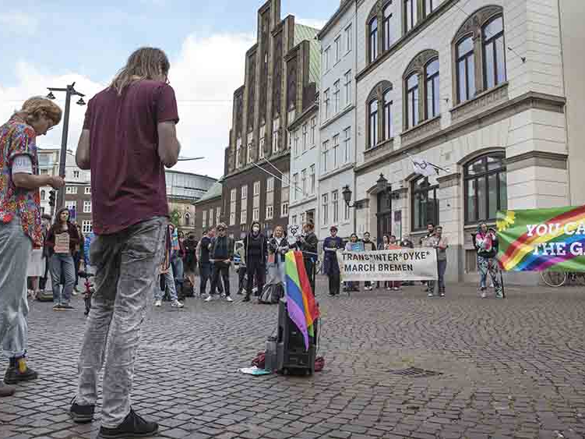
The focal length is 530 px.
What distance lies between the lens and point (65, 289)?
33.5 feet

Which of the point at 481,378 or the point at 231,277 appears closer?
the point at 481,378

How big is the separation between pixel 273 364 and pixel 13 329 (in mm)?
2106

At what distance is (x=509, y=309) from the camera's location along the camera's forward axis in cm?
1019

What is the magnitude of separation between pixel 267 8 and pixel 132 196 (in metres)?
54.8

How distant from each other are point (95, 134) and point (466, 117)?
19659 mm

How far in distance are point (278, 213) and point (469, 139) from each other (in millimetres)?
28950

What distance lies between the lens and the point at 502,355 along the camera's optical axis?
221 inches

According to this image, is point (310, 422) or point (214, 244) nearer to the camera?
point (310, 422)

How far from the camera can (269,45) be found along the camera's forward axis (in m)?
52.5

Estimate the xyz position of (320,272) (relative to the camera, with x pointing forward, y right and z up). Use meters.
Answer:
(32.50, 1.71, -3.23)

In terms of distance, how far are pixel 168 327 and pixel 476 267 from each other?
15085 millimetres

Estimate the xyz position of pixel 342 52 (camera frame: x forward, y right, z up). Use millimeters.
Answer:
(34091, 3193, 10673)

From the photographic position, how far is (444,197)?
70.7ft

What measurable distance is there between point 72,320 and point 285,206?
127 ft

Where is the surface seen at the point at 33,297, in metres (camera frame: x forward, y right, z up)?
(11.86, -5.77, -1.73)

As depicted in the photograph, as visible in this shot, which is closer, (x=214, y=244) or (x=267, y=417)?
(x=267, y=417)

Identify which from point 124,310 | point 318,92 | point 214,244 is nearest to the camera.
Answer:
point 124,310

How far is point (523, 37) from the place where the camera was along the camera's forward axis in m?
18.0

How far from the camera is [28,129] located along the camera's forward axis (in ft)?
12.5

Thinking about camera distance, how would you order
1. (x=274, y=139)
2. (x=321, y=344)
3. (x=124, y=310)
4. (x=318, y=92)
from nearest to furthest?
(x=124, y=310), (x=321, y=344), (x=318, y=92), (x=274, y=139)

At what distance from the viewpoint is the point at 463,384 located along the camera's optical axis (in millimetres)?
4339

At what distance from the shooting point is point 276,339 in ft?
16.0
